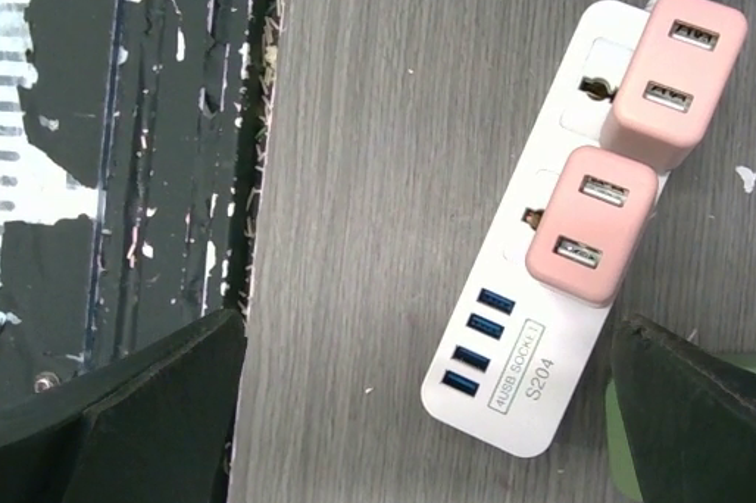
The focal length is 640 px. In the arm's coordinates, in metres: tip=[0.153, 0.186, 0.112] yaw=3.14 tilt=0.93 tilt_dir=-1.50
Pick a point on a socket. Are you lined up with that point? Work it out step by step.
Socket: at (522, 375)
Spot straight below the gripper: (445, 312)
Error right in the image: about 0.027 m
Error up in the image: about -0.021 m
Image right, in the arm's axes = (cos(yaw), sin(yaw)) = (cos(3.14), sin(3.14)) = (-1.000, 0.002)
Image up, in the arm's axes = (-sin(yaw), cos(yaw)) = (-0.002, -1.000)
Move = error right * image right + error up * image up = 0.027 * (-1.000, 0.002) + (-0.021) * (-0.002, -1.000) = (-0.027, 0.021) m
Goal = tip + move = (0.153, 0.186) + (-0.027, 0.021) = (0.126, 0.207) m
Length of the move = sqrt((-0.027)^2 + 0.021^2) = 0.034 m
Lined up (within 0.02 m)? 0.034 >= 0.02, so no
